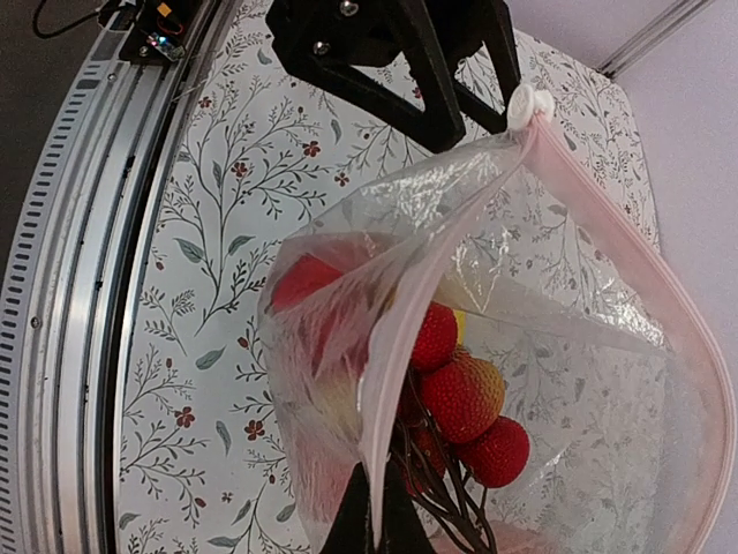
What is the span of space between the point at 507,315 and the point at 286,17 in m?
0.366

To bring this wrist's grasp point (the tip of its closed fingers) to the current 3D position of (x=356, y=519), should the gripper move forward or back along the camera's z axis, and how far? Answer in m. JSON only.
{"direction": "back", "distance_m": 0.028}

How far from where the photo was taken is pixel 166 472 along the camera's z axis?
283 millimetres

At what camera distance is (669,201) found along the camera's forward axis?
527 mm

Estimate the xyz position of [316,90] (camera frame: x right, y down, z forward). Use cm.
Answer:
(-6.1, -20.6, 40.7)

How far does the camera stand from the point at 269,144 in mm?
377

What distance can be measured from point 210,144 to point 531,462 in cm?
48.6

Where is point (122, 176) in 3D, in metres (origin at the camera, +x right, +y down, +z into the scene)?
(-0.245, -0.097, 0.327)

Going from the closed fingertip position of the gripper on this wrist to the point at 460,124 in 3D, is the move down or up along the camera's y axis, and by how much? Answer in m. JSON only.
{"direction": "up", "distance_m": 0.104}

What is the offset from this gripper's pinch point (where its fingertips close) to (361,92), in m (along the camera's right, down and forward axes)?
(-0.005, -0.121, 0.045)

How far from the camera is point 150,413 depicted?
0.956ft

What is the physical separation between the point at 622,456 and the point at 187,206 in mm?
614

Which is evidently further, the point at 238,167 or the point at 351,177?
the point at 351,177

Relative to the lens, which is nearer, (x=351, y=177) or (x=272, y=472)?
(x=272, y=472)

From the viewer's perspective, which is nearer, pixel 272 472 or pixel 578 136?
pixel 272 472

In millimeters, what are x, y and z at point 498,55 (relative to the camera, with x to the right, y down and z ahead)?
(62, -105, 163)

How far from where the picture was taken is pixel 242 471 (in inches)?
11.95

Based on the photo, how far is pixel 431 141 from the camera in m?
0.134

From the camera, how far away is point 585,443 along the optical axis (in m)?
0.411

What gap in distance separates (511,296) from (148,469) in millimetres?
408

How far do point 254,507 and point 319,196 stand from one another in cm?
30.0

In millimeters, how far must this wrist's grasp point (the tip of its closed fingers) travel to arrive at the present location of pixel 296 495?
261

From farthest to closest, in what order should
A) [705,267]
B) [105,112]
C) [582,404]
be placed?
[705,267] → [582,404] → [105,112]

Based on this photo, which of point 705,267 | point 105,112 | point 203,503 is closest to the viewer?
point 203,503

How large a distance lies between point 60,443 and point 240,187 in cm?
30.2

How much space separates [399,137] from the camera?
42.3 cm

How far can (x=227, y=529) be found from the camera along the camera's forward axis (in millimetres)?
286
